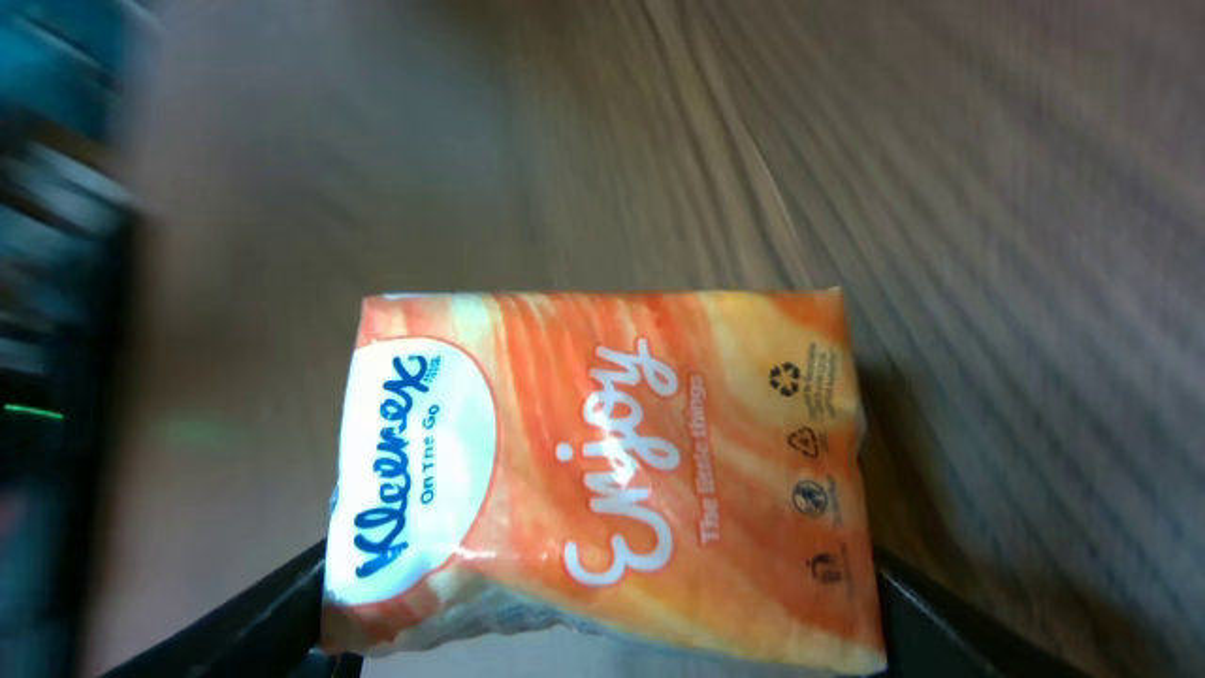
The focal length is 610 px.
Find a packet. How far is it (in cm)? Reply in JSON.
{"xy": [599, 481], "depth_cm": 7.9}
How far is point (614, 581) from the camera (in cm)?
7.5
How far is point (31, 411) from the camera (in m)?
0.313
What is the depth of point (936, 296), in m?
0.136
